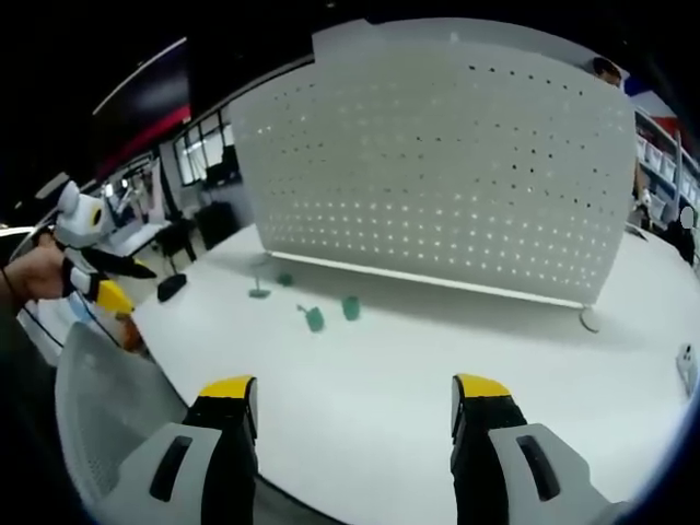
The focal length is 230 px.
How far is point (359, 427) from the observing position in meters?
0.20

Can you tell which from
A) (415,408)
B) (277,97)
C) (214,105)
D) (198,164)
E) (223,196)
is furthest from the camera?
(198,164)

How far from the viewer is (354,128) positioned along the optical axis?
0.945 feet

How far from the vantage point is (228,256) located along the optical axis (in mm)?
569

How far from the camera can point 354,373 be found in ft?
0.84

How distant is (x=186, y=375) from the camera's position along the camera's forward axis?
25.5 cm

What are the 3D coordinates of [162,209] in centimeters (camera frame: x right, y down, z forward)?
(-69.9, -22.4, 60.8)

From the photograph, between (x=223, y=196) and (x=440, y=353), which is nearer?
(x=440, y=353)

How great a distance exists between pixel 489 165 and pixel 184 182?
5.93 meters

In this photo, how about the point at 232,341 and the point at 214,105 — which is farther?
the point at 214,105

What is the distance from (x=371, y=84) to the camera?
0.784 ft

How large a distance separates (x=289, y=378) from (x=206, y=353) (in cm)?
15.6

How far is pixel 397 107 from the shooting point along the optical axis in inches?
9.71

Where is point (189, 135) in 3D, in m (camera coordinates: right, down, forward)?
(-4.082, -3.375, 3.921)

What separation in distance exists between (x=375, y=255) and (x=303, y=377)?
0.773 feet

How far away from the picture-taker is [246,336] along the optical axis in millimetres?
322

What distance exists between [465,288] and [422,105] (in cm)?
28.6
